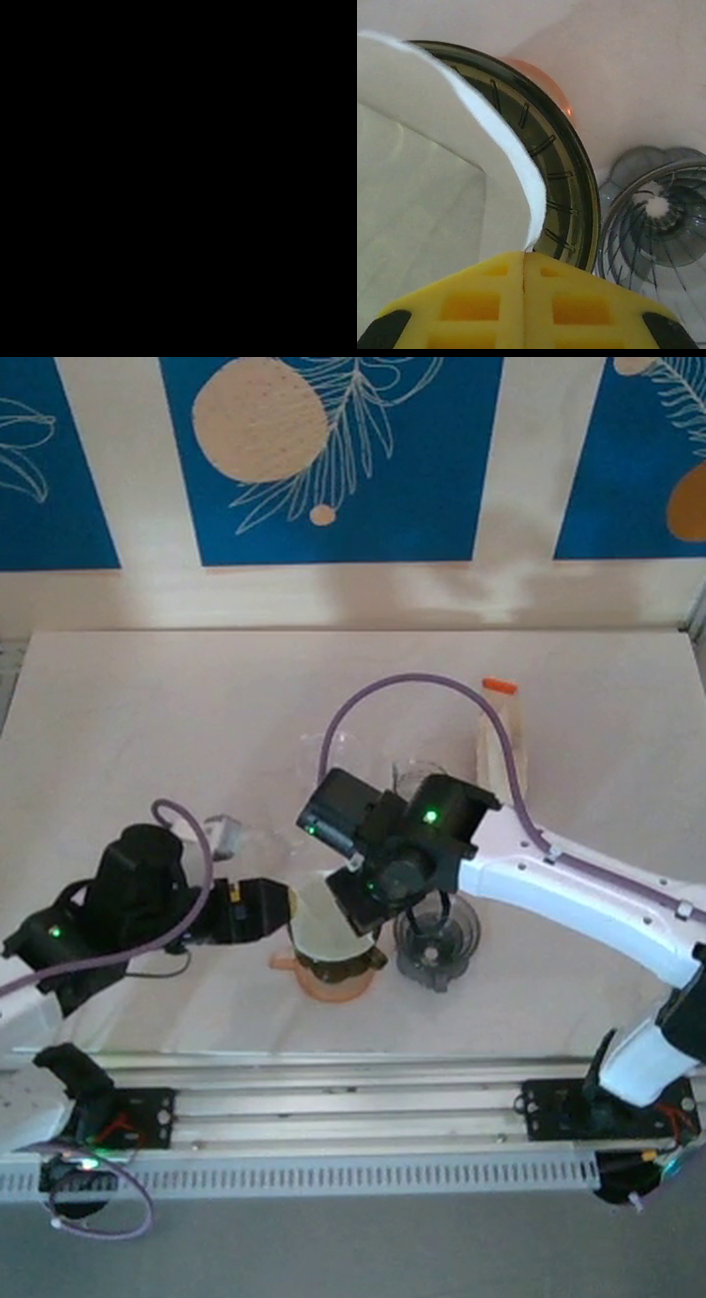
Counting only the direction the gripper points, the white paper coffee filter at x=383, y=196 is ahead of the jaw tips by 0.023 meters.
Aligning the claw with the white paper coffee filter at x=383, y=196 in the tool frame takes 0.044 meters left and 0.006 meters up.
